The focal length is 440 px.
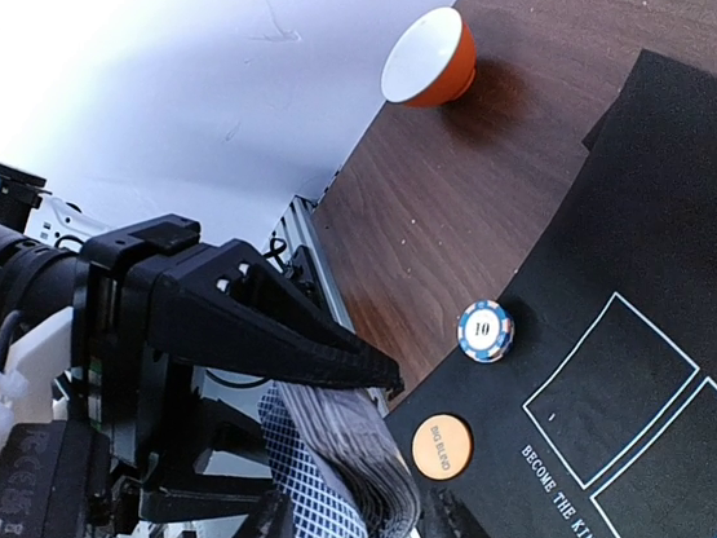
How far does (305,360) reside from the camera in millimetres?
123

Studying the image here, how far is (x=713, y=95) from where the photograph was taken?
197 millimetres

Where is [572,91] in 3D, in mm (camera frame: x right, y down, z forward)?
(173, -143, 305)

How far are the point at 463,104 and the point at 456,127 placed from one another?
0.091ft

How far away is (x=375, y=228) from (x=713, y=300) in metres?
0.348

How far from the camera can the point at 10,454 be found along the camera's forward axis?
6.6 cm

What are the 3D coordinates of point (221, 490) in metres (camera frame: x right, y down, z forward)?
(-0.047, 0.077, 0.133)

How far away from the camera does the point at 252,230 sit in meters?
0.709

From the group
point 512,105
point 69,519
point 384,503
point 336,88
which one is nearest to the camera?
point 69,519

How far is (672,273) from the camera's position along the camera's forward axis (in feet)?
0.685

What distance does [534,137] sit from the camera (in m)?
0.329

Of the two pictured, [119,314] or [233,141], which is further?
[233,141]

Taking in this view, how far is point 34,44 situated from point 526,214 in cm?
62.0

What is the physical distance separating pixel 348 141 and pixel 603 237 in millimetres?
464

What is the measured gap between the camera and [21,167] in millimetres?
516

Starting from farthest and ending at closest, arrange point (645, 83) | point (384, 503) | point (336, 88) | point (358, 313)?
point (336, 88), point (358, 313), point (645, 83), point (384, 503)

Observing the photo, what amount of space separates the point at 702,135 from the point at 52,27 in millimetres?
682

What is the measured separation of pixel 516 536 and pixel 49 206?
484 mm

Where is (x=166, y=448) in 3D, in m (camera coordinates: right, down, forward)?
(-0.073, 0.068, 0.146)

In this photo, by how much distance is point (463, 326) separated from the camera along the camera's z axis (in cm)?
29.8

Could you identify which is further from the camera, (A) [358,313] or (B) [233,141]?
(B) [233,141]

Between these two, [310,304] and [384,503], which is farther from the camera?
[310,304]

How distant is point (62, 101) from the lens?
0.480 m
